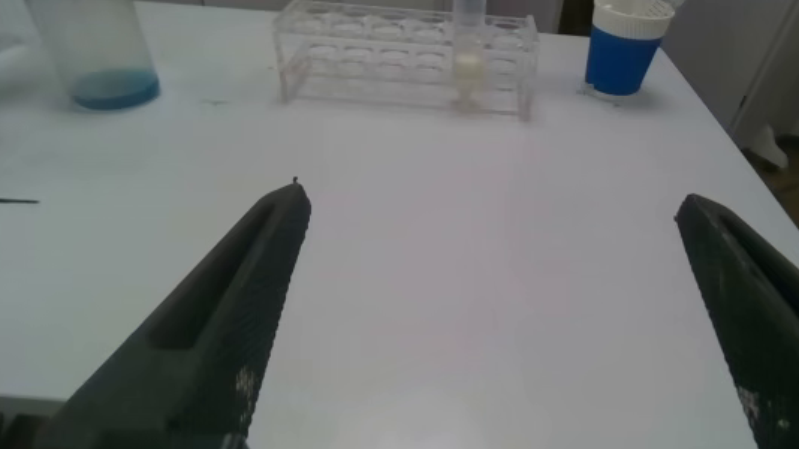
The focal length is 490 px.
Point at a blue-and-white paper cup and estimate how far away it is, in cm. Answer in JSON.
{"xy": [630, 14], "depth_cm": 48.8}
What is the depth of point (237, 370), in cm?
8.1
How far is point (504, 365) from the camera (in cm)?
26.3
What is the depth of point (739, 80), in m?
1.48
